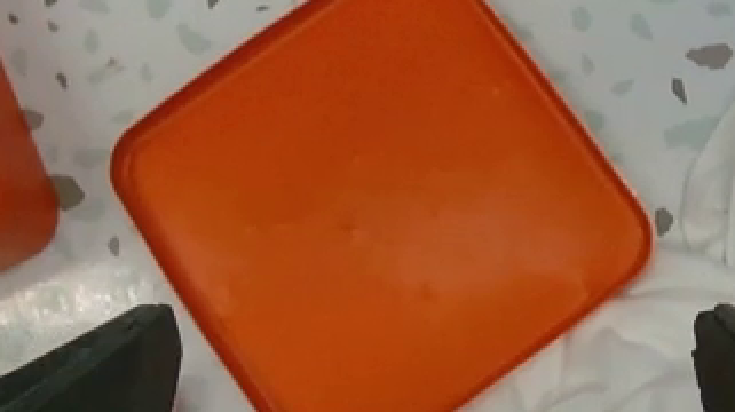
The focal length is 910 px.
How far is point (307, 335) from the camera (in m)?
0.399
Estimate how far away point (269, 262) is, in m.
0.404
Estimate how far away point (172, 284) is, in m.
0.399
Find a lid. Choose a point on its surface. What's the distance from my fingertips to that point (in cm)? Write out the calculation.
Where the fingertips would meet: pixel (431, 324), depth: about 14.9 cm
Lid: pixel (378, 211), depth: about 40.5 cm
Forward = object depth - fingertip depth = 40.5 - 14.9 = 25.6 cm
Right of the fingertips: about -2.6 cm
Down from the fingertips: about -2.0 cm
Straight-line distance = sqrt(forward^2 + right^2 + down^2) = sqrt(25.6^2 + (-2.6)^2 + (-2.0)^2) = 25.8 cm
